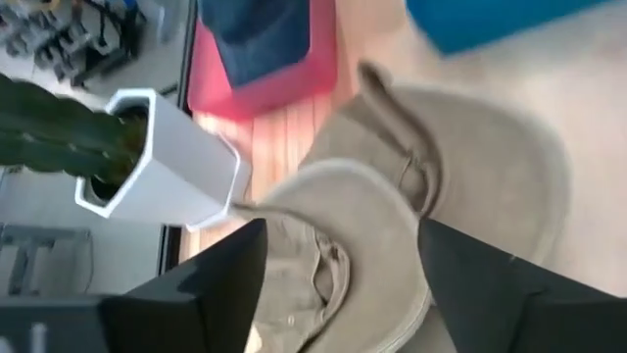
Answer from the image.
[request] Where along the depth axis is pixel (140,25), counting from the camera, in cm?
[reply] 287.9 cm
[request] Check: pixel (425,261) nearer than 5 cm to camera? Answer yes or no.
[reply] no
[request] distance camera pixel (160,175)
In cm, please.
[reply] 29.6 cm
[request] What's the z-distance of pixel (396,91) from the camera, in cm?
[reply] 26.8 cm
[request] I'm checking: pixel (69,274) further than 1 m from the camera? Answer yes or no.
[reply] yes
